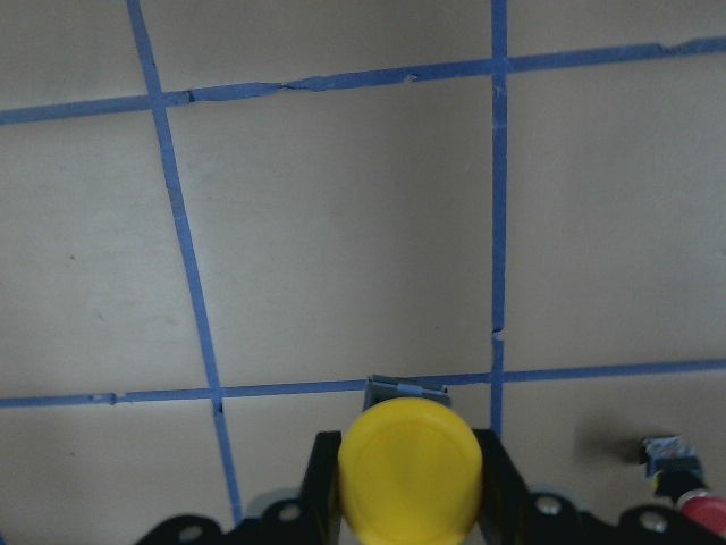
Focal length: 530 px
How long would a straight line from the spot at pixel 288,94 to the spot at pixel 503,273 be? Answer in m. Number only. 0.206
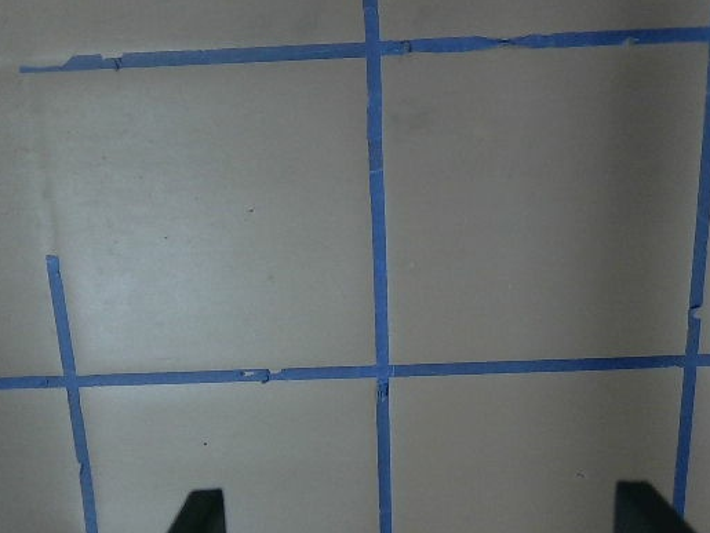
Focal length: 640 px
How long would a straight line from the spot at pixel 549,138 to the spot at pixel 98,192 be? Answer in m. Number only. 0.331
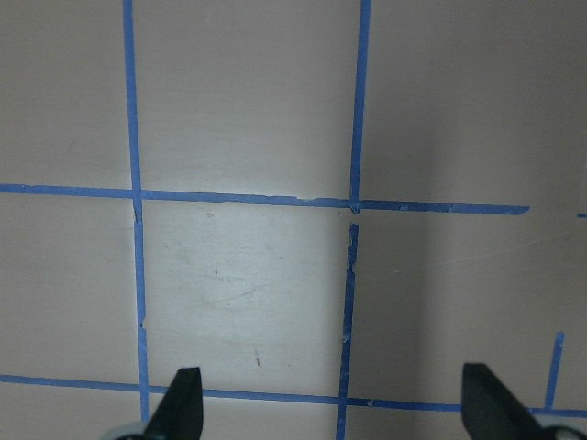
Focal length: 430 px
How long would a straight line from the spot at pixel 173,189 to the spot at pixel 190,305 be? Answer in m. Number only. 0.137
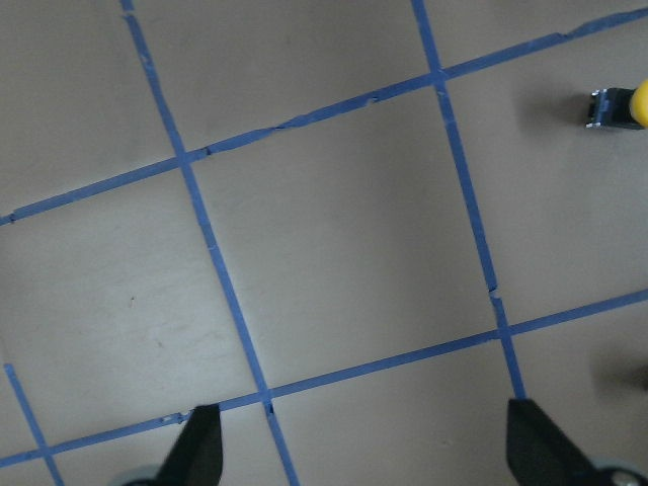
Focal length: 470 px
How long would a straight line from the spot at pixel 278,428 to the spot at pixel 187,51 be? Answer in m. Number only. 0.369
